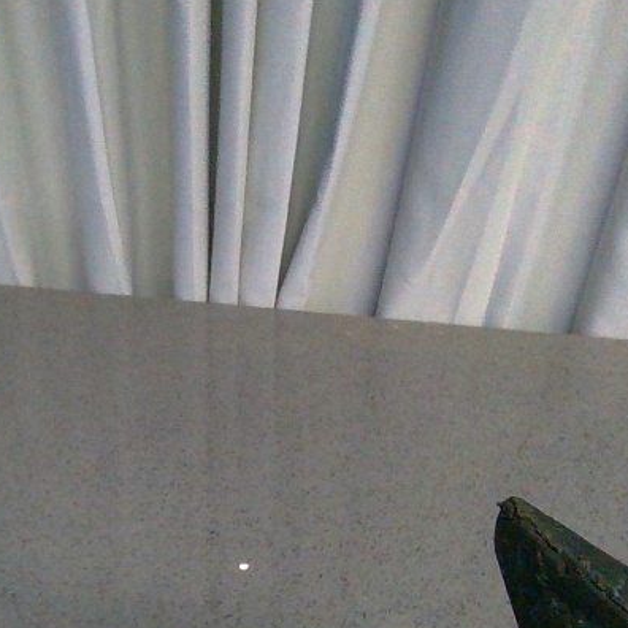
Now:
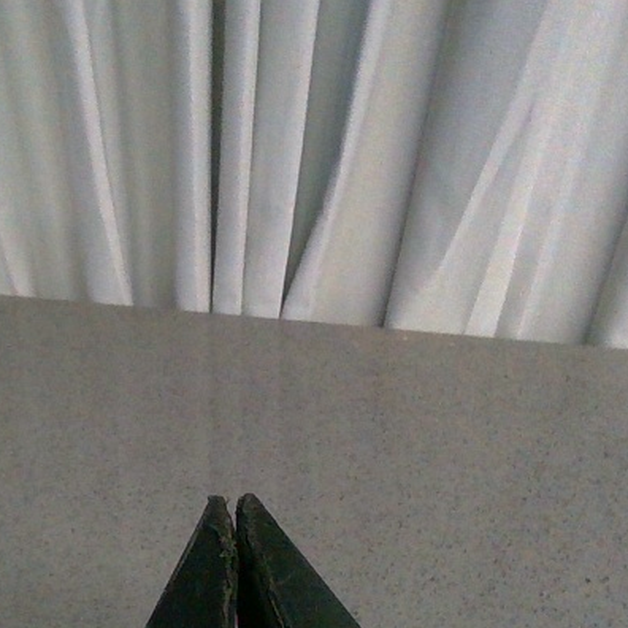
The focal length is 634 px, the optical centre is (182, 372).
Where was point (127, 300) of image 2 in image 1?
[126, 290]
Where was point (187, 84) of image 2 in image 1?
[187, 79]
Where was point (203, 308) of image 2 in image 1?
[201, 298]
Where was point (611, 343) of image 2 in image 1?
[594, 332]
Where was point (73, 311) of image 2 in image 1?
[74, 300]
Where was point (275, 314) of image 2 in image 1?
[270, 304]
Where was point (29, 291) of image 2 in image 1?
[31, 280]
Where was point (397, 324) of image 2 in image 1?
[388, 313]
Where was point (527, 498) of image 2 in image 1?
[510, 475]
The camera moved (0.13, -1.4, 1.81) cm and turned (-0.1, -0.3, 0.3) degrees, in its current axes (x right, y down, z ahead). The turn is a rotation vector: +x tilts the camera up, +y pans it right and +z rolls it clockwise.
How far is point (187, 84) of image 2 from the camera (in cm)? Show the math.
In image 1: (187, 79)
Lens distortion: small
With the camera's turn undone = (187, 79) rotated by (0.1, 0.3, -0.3) degrees = (189, 78)
Parallax in y = 78 - 84 = -6 px, too small to triangulate
Depth ≈ 53.7 cm
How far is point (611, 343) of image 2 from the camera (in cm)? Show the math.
In image 1: (594, 332)
Lens distortion: small
With the camera's turn undone = (594, 332) rotated by (0.1, 0.3, -0.3) degrees = (599, 329)
Parallax in y = 329 - 343 = -14 px
Pixels from centre = 329 - 372 = -43 px
Depth = (focal length · move down - pixels from centre · move ahead) / parallax = (634 · (-1.4) - (-43) · 1.81) / (-14) = (-887.6 - (-77.83)) / (-14) = -809.77 / (-14) = 57.8 cm
